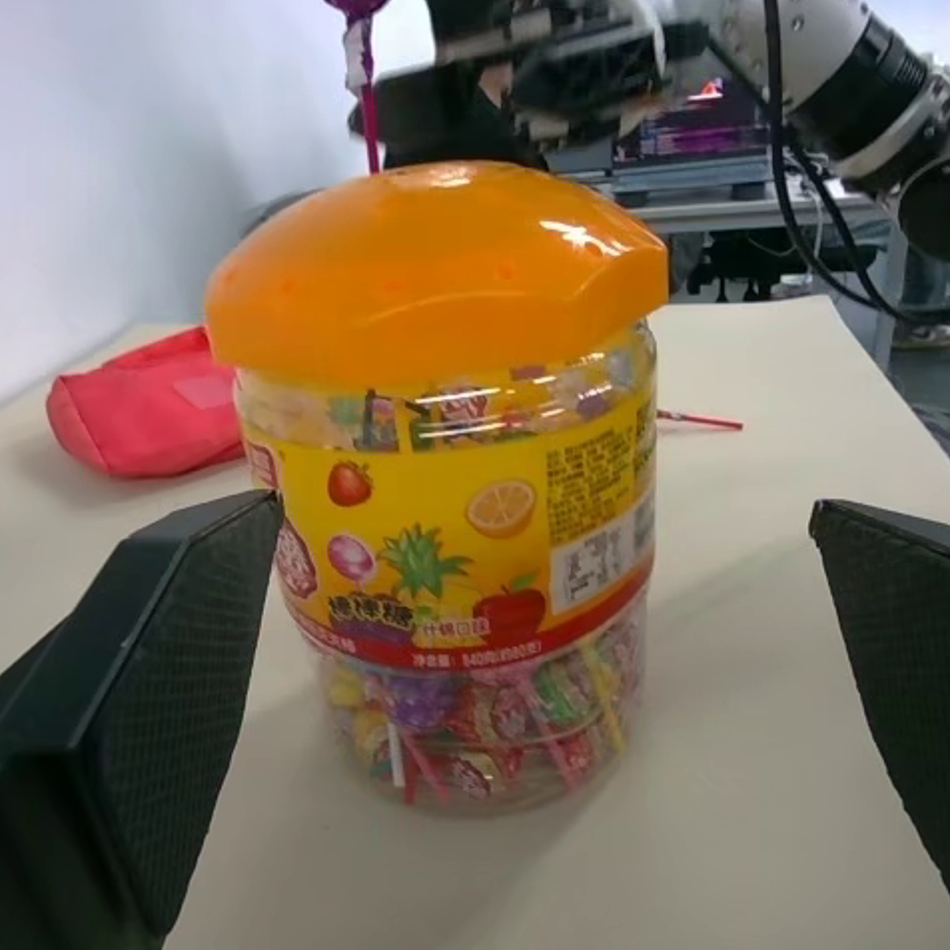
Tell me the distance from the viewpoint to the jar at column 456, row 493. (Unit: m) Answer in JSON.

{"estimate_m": 0.184}

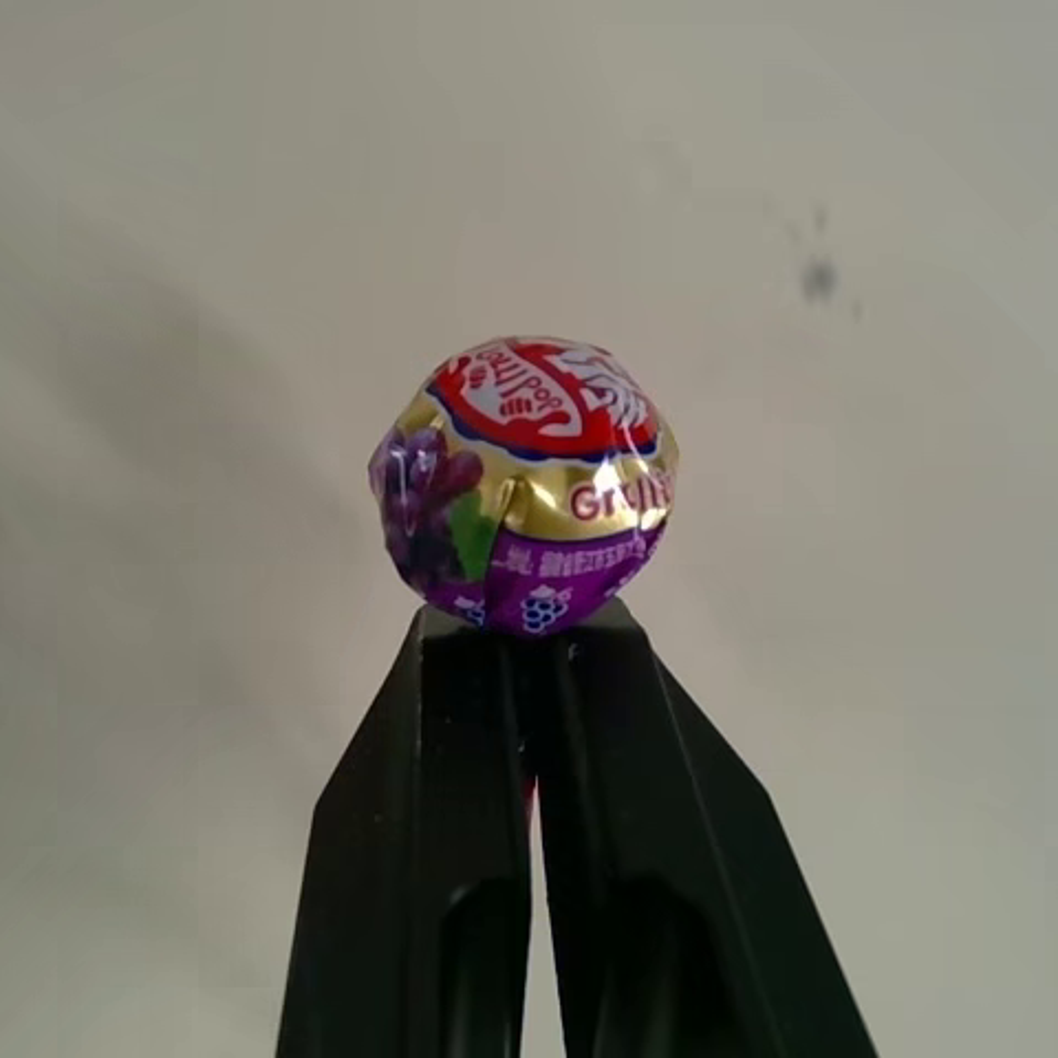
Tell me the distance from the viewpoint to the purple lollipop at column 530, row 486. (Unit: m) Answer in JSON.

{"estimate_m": 0.072}

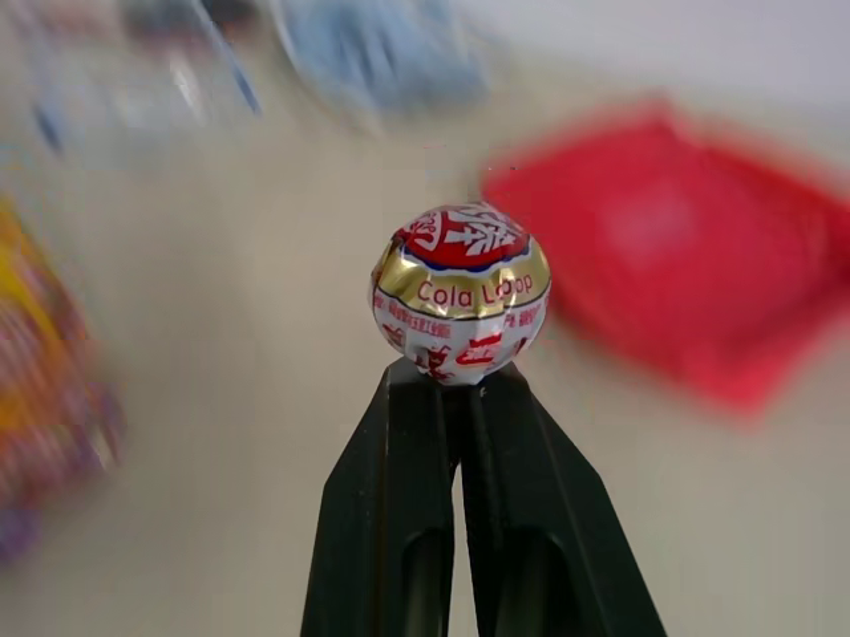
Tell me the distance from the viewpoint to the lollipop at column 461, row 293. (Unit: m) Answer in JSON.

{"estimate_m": 0.070}

